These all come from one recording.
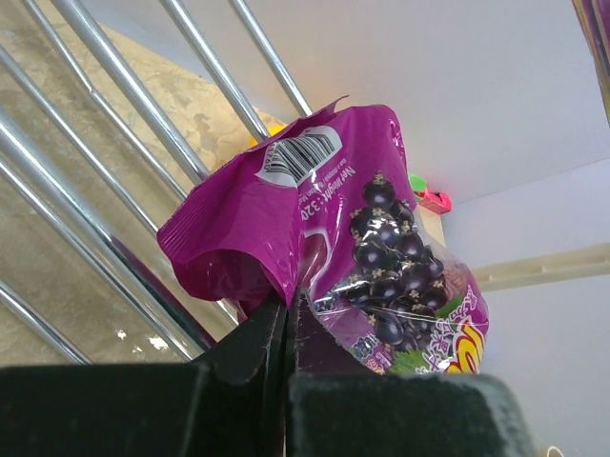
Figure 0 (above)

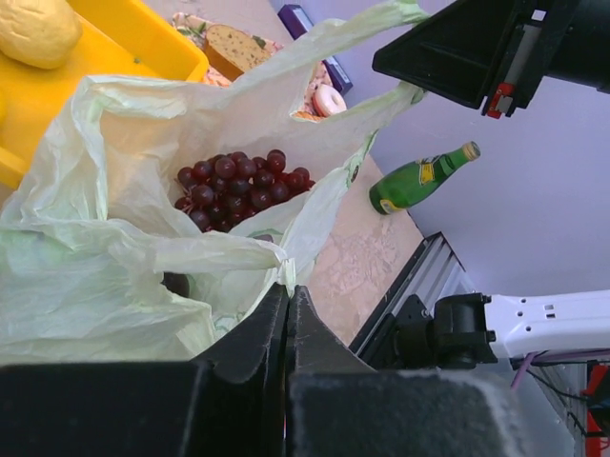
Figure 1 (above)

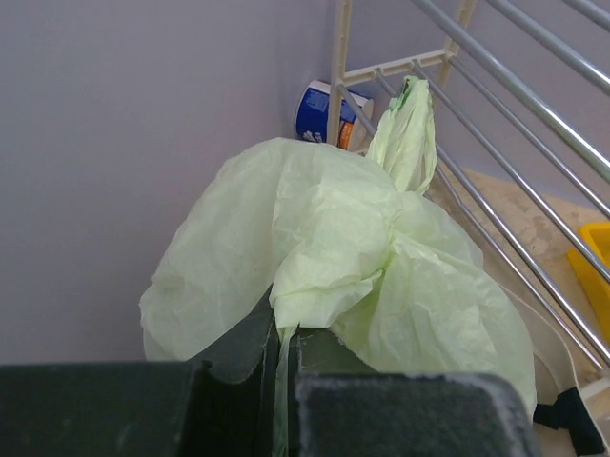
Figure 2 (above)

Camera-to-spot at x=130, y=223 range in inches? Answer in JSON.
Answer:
{"result_in": 14.0}
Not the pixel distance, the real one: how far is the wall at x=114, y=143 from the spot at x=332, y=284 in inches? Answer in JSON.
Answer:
{"result_in": 10.6}
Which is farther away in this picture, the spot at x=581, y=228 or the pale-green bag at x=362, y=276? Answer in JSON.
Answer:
{"result": "spot at x=581, y=228"}
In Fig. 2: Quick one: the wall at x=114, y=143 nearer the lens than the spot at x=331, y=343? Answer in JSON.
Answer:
{"result": false}
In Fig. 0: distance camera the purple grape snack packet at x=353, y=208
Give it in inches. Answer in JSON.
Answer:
{"result_in": 6.5}
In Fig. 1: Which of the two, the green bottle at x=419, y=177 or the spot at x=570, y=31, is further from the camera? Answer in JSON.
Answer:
{"result": "green bottle at x=419, y=177"}
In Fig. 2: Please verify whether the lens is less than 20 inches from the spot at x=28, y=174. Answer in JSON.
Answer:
{"result": true}
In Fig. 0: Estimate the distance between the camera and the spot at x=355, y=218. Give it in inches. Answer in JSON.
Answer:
{"result_in": 6.5}
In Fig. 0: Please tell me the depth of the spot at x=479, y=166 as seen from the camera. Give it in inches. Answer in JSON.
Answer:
{"result_in": 31.4}
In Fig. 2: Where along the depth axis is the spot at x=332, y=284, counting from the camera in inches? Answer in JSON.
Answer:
{"result_in": 4.3}
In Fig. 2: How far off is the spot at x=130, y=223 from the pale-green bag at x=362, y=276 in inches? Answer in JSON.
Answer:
{"result_in": 11.9}
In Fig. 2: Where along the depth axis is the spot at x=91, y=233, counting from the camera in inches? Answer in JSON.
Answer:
{"result_in": 12.4}
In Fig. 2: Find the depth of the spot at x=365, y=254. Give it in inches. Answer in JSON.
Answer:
{"result_in": 4.7}
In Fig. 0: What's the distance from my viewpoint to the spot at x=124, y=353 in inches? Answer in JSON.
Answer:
{"result_in": 12.2}
